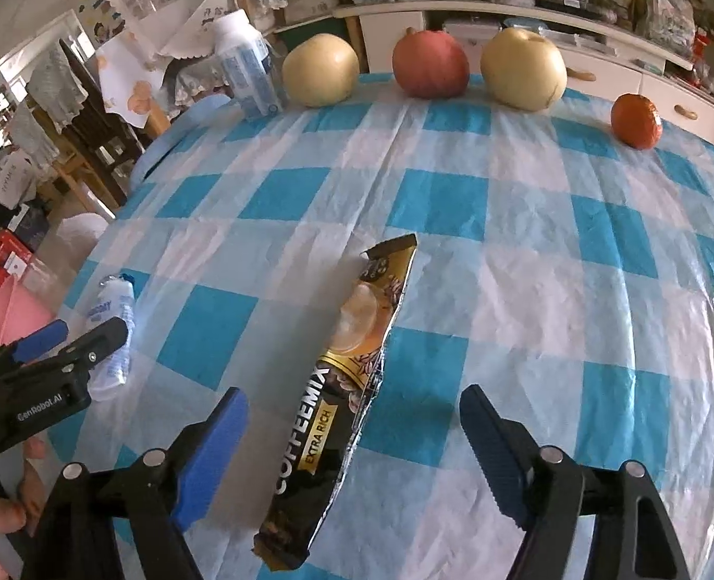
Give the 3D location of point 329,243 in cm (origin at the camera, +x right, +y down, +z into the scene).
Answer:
(-1.6, -2.7, 18.2)

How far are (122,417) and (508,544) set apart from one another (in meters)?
0.215

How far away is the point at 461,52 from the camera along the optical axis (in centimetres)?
22.4

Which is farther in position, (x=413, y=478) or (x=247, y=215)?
(x=247, y=215)

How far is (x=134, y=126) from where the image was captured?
37.87 inches

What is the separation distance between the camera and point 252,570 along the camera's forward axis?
93mm

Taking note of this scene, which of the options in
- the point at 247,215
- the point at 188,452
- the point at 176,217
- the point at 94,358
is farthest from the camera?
the point at 176,217

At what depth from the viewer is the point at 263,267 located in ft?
0.604

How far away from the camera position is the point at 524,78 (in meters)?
0.195

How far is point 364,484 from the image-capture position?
11.0 cm

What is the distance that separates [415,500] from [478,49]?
127.4cm

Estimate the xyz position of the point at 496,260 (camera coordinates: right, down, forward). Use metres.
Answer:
(0.071, -0.016, 0.152)

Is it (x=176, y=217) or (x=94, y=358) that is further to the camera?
(x=176, y=217)

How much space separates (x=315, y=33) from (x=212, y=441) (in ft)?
4.944

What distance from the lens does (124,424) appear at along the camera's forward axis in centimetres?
14.5

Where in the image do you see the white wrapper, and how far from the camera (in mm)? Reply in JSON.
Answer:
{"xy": [118, 295], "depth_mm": 180}

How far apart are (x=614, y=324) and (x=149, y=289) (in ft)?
0.953

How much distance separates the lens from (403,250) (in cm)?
14.5
